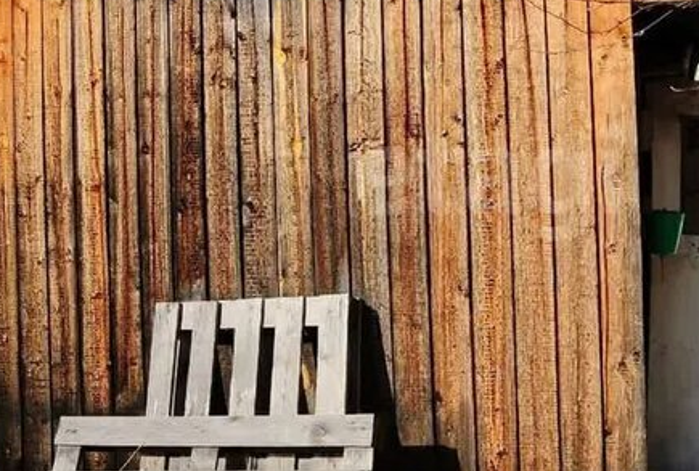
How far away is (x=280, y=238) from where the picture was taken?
4.53 metres

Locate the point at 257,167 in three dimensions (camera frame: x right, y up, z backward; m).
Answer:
(-0.46, 0.35, -4.59)

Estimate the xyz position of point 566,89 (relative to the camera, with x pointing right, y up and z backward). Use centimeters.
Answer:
(106, 71, -404)

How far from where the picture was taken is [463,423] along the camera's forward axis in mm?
4147

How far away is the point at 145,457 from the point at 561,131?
102 inches

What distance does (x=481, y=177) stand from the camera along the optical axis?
416 cm

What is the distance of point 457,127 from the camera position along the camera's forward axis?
422 cm

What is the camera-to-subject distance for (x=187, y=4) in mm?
4803

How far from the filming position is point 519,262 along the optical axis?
4072 millimetres

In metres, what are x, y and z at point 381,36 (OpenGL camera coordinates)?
(0.18, 1.01, -4.37)

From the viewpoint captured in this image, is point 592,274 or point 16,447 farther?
point 16,447

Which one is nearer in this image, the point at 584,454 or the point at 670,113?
the point at 584,454

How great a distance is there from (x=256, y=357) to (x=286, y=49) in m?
1.60

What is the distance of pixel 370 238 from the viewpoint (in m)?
4.35

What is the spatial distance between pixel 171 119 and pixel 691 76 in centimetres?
330

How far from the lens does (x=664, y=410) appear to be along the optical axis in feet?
16.9

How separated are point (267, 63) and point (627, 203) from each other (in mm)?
2019

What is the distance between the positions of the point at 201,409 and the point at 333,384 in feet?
2.32

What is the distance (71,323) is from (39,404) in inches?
19.2

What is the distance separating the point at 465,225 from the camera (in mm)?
4169

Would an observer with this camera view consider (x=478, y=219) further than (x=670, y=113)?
No
